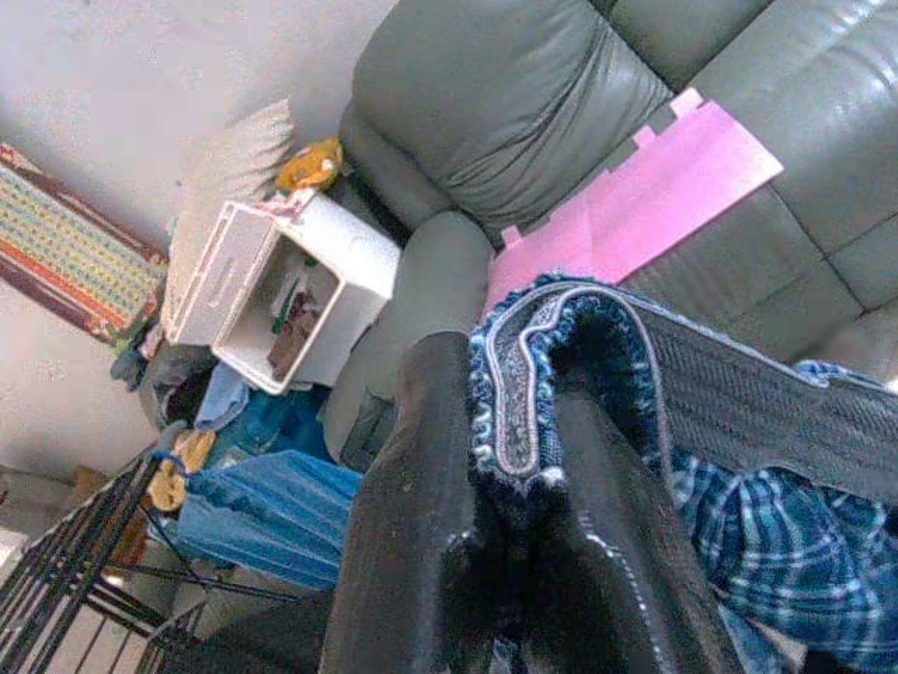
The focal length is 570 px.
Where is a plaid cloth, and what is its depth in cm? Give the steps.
Location: (800, 555)
Opposite edges: (764, 623), (812, 485)
Size in the image = √((812 - 764)² + (623 - 485)²) = 146 px
Physical size ≈ 3.2 cm
Depth = focal length × physical size / size in the image = 570 × 3.2 / 146 = 12.5 cm
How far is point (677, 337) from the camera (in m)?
0.10
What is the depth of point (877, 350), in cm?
91.9
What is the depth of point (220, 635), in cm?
72.4
